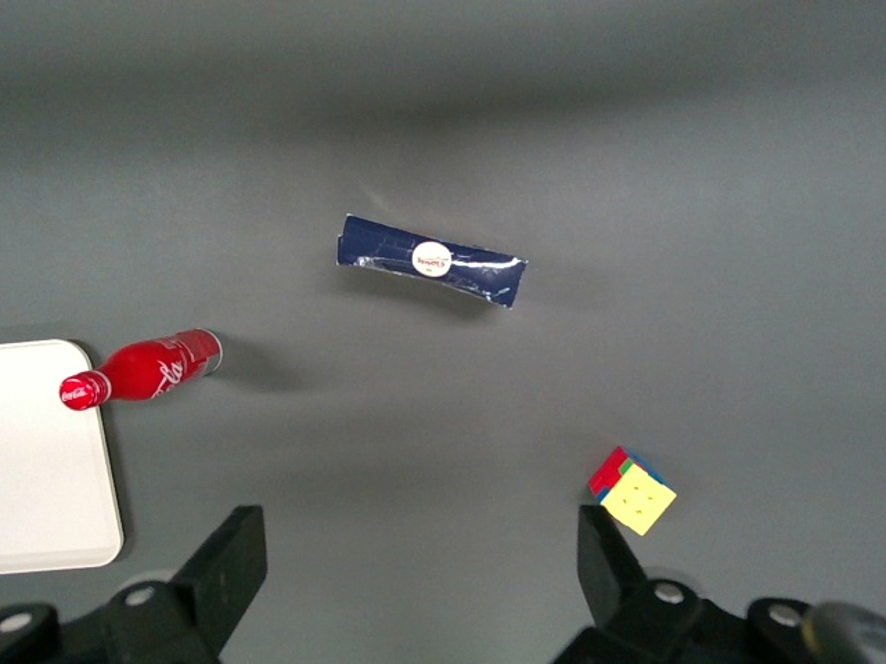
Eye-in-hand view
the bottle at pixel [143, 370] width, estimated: 49 mm
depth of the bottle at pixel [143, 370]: 463 mm
